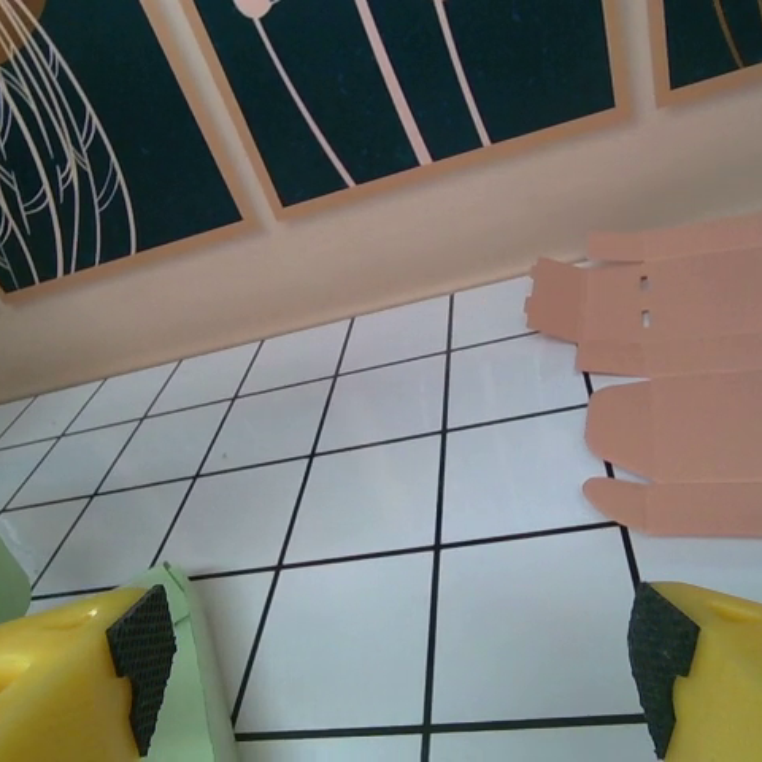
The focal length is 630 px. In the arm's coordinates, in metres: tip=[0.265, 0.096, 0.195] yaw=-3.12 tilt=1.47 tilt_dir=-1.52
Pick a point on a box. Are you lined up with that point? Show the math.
Box: pixel (188, 691)
Where the gripper would land, going straight down: below the image
Error right in the image ~ -0.179 m
Error up in the image ~ 0.132 m
Image right, in the arm's axes = (cos(yaw), sin(yaw)) = (cos(-3.12), sin(-3.12)) = (-1.000, -0.022)
Image up, in the arm's axes = (-sin(yaw), cos(yaw)) = (0.022, -1.000)
Move = error right * image right + error up * image up = -0.179 * (-1.000, -0.022) + 0.132 * (0.022, -1.000) = (0.182, -0.128) m
Goal = tip + move = (0.265, 0.096) + (0.182, -0.128) = (0.447, -0.032) m
Length of the move = sqrt(0.182**2 + (-0.128)**2) = 0.223 m
Lined up (within 0.02 m)? 0.223 >= 0.02, so no
